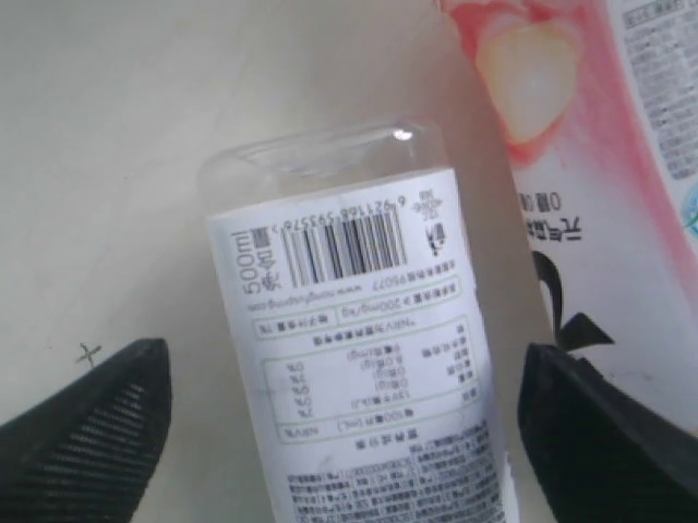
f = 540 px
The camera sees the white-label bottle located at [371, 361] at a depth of 12 cm.
